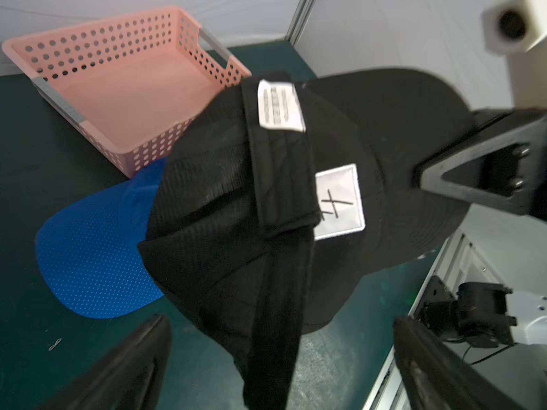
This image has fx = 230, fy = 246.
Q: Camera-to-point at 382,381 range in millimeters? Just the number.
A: 395
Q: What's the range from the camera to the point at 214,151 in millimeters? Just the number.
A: 127
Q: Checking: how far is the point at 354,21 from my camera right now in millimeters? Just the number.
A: 598
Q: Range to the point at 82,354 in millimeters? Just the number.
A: 279
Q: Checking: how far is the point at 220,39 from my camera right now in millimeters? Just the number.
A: 587
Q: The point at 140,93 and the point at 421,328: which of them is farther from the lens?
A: point at 140,93
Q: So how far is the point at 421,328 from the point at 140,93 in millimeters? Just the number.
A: 515
